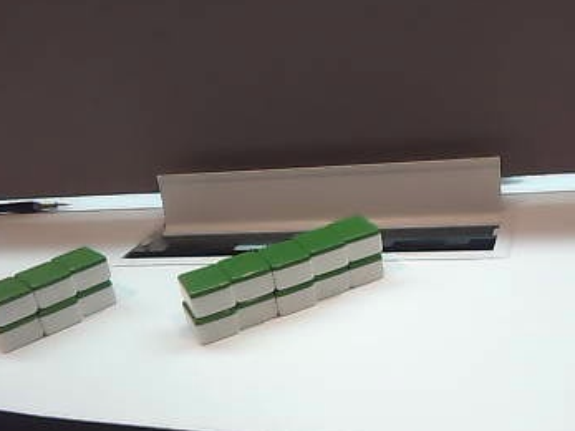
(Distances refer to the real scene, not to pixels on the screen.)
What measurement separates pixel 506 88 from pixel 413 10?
0.11m

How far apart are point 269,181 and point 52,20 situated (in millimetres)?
280

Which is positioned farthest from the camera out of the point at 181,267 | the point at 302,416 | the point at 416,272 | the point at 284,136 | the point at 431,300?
the point at 284,136

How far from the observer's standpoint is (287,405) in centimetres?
48.9

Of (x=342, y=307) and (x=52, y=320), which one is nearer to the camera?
(x=342, y=307)

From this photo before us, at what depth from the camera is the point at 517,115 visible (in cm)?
71.5

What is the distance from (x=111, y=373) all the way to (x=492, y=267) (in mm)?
313

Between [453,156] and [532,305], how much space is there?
245mm

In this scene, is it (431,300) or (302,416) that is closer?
(302,416)

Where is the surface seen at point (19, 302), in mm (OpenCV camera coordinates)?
(-212, 71, 634)

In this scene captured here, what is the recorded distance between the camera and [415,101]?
0.74 metres

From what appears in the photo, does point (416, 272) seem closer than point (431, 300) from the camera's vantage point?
No

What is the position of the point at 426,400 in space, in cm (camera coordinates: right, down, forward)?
(8.7, 11.6, 46.2)

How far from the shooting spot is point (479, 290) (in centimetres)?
58.5

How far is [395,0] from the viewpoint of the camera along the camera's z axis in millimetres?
709

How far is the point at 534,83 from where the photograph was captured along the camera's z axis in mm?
697

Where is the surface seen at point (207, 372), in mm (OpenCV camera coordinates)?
(-57, 113, 548)

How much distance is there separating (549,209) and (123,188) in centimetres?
48.5

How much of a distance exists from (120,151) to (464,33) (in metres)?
0.41

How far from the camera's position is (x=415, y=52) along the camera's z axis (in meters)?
0.72

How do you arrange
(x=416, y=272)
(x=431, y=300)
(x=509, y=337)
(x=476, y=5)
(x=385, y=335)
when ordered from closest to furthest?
(x=509, y=337)
(x=385, y=335)
(x=431, y=300)
(x=416, y=272)
(x=476, y=5)

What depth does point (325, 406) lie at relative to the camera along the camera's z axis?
1.571 ft

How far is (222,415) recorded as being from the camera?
1.620ft
